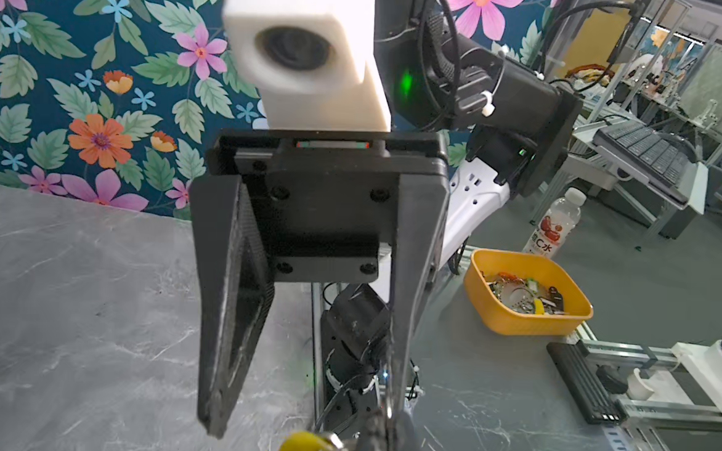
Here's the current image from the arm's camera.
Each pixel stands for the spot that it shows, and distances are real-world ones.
Between the spot at (130, 373) and the spot at (456, 391), the distance is 42 cm.
The picture puts the spot at (130, 373) at a depth of 50 cm.
The z-distance from the camera to the spot at (193, 95) is 66 cm.
In the comparison between the spot at (84, 355) and the spot at (662, 403), the closer to the camera is the spot at (84, 355).
For the spot at (365, 167) versus the spot at (456, 391), closer to the camera is the spot at (365, 167).
The z-distance from the camera to the spot at (47, 48) is 60 cm.
The 3D distance between the spot at (193, 95) and the spot at (47, 48) comes to 19 cm.
